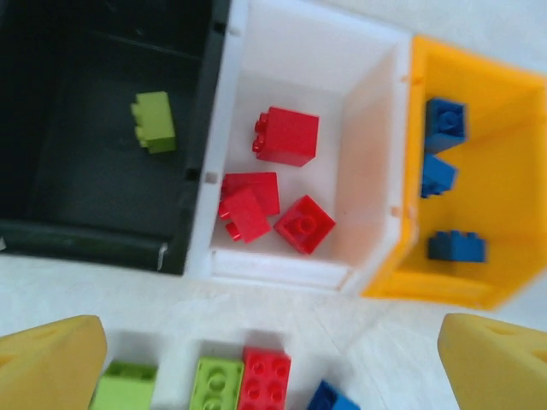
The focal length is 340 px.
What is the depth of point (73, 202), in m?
0.232
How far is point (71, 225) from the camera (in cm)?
19.4
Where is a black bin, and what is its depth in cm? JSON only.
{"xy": [94, 179], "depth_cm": 23.7}
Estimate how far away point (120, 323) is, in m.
0.230
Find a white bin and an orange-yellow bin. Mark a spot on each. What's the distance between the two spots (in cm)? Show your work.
White bin: pixel (376, 120), depth ≈ 23.4 cm
Orange-yellow bin: pixel (504, 222), depth ≈ 25.8 cm
Gap across the image ≈ 13.0 cm
Depth gap = 25.8 − 23.4 = 2.4 cm
Distance = √(gap across the image² + depth gap²) = √(13.0² + 2.4²) = 13.2 cm
